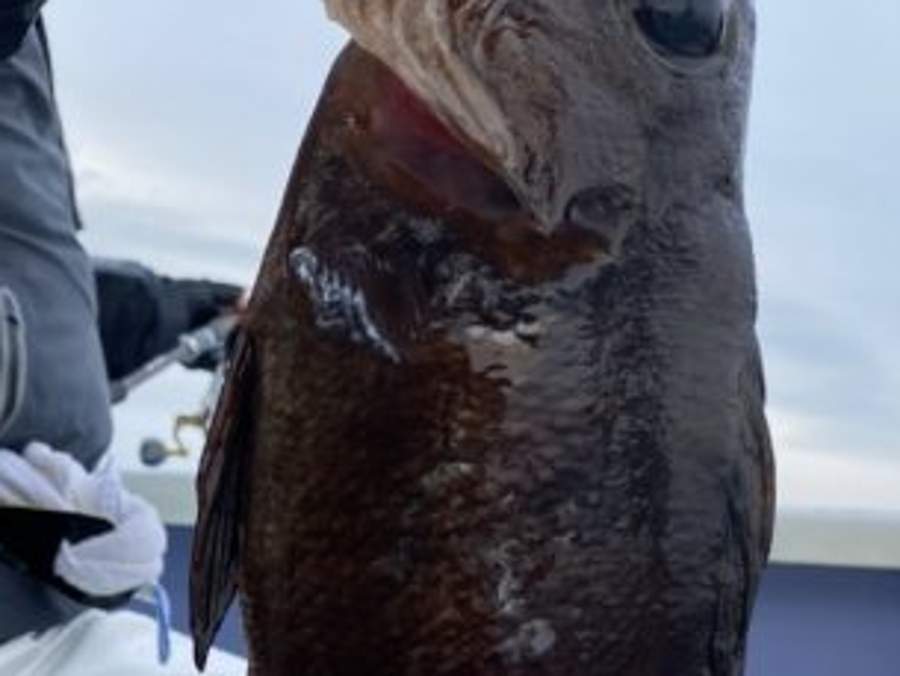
Width-wise, the black glove at pixel <151, 314> comes in at 0.08m.
Given the black glove at pixel <151, 314> and the white glove at pixel <78, 494>, the farther one from the lens is the black glove.
